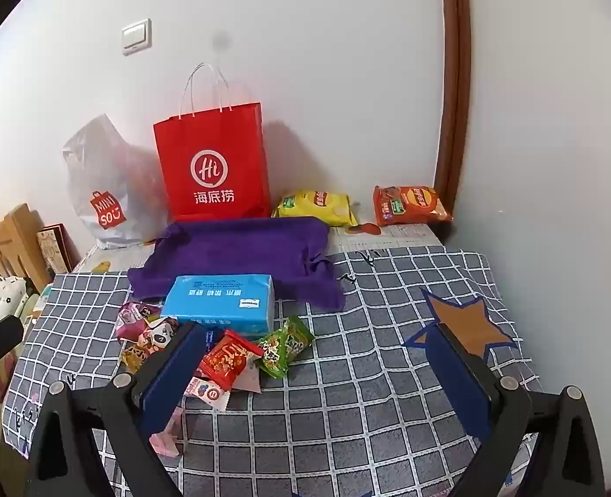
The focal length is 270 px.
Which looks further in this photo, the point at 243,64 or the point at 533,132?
the point at 243,64

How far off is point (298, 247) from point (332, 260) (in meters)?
0.074

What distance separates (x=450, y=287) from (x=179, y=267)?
51.3 centimetres

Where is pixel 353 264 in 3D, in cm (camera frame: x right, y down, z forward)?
(8.7, 2.9, 48.6)

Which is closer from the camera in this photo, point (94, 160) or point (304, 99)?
point (94, 160)

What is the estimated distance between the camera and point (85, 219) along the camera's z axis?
1.682ft

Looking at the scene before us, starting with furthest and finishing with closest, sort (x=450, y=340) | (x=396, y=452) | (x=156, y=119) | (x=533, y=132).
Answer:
1. (x=156, y=119)
2. (x=533, y=132)
3. (x=396, y=452)
4. (x=450, y=340)

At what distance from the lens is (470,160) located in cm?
55.8

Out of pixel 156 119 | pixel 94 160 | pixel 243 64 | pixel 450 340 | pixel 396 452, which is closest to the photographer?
pixel 450 340

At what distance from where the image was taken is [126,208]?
0.505 metres

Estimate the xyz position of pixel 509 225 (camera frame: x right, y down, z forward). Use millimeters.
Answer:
(420, -48, 438)

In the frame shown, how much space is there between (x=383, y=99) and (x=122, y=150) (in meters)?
0.622

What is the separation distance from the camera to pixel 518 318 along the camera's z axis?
405 millimetres

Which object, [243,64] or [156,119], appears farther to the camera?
[156,119]

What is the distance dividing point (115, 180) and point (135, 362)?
39.9 cm

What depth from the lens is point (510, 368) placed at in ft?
0.894

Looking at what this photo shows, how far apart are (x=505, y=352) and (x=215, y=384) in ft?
1.300

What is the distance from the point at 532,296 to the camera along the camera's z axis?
368 millimetres

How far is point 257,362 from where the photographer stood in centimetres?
31.0

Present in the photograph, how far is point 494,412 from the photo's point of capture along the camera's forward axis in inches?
2.06

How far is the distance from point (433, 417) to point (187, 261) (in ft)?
1.642

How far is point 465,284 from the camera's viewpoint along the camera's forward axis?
43.0 cm

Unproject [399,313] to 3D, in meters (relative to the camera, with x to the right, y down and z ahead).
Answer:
(0.144, 0.099, 0.387)
